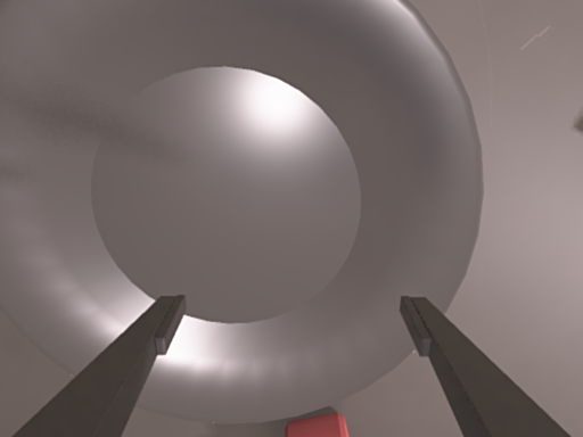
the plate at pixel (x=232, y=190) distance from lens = 164 mm
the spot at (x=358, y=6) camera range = 128 mm
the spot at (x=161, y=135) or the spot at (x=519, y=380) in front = the spot at (x=161, y=135)
